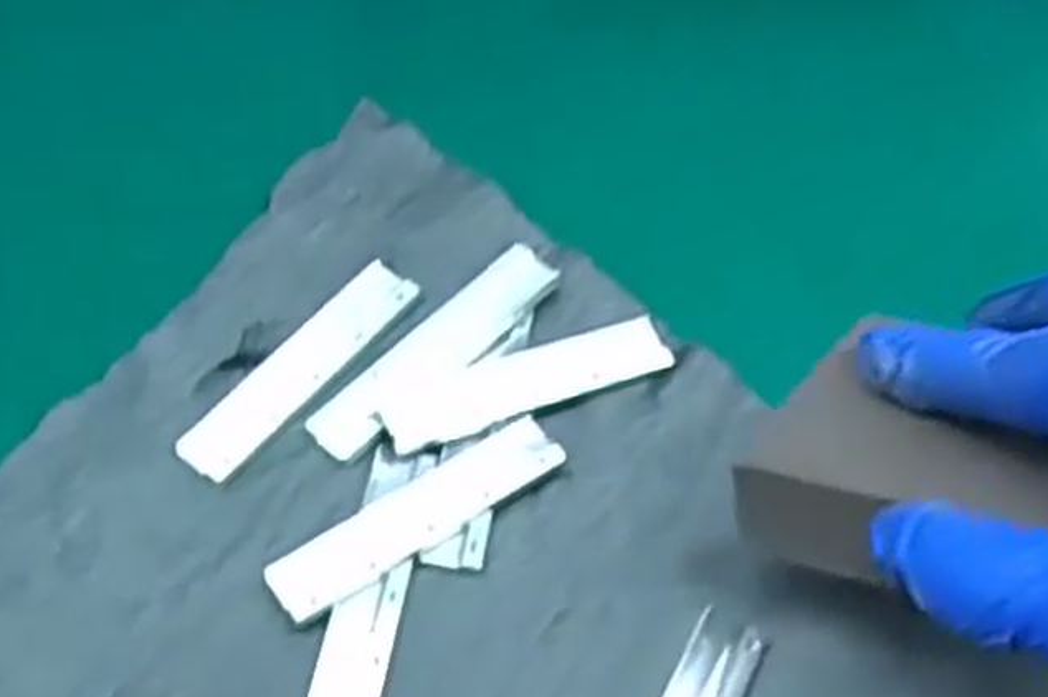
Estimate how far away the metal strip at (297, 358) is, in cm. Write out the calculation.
Opposite edges: (192, 470), (402, 276)
Physical span ≈ 7.7 cm
Span in pixels = √((402 - 192)² + (470 - 276)²) = 286 px
Focal length ≈ 1320 px
Distance = focal length · physical span / span in pixels = 1320 · 7.7 / 286 = 35.5 cm
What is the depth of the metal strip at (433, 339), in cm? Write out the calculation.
Opposite edges: (322, 448), (542, 261)
Physical span ≈ 7.9 cm
Span in pixels = √((542 - 322)² + (448 - 261)²) = 289 px
Distance = focal length · physical span / span in pixels = 1320 · 7.9 / 289 = 36.1 cm
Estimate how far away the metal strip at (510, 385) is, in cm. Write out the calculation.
Opposite edges: (387, 430), (659, 336)
Physical span ≈ 7.7 cm
Span in pixels = √((659 - 387)² + (430 - 336)²) = 288 px
Distance = focal length · physical span / span in pixels = 1320 · 7.7 / 288 = 35.3 cm
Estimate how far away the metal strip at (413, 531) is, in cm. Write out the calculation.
Opposite edges: (277, 602), (549, 437)
Physical span ≈ 8.1 cm
Span in pixels = √((549 - 277)² + (602 - 437)²) = 318 px
Distance = focal length · physical span / span in pixels = 1320 · 8.1 / 318 = 33.6 cm
